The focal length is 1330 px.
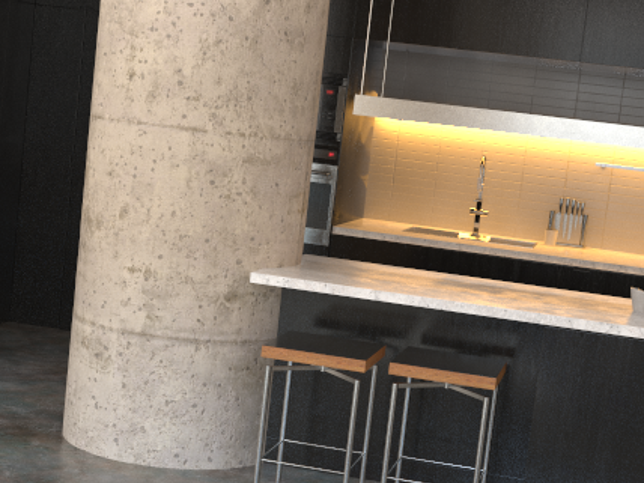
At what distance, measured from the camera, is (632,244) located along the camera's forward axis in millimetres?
9271

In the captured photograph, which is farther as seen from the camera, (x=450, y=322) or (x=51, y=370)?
(x=51, y=370)

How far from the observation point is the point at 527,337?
6.06m

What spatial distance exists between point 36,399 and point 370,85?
3457 mm

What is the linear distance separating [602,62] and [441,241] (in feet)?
4.96

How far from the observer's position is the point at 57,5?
9.05 meters

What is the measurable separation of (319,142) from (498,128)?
291 cm

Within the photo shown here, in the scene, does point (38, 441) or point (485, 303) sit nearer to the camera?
point (485, 303)

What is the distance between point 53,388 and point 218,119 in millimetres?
2253

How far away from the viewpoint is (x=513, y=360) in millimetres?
6084

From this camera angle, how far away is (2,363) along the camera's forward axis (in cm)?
797

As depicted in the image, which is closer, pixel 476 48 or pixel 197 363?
pixel 197 363

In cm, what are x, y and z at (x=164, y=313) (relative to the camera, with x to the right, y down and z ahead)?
(-71, 33, 607)

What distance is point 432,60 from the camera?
9.51 metres

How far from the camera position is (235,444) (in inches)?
246

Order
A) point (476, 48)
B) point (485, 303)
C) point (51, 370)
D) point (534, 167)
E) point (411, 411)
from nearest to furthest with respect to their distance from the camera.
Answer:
point (485, 303), point (411, 411), point (51, 370), point (476, 48), point (534, 167)

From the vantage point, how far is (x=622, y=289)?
831 centimetres

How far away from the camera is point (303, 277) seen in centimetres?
602

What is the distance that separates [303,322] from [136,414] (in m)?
0.88

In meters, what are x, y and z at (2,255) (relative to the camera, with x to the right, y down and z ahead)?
(-2.15, 0.09, 9.08)

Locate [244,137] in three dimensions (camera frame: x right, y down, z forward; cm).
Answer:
(-35, -47, 603)

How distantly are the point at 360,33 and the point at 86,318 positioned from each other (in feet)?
10.4

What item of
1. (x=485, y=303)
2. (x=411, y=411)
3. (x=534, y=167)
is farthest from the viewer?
(x=534, y=167)
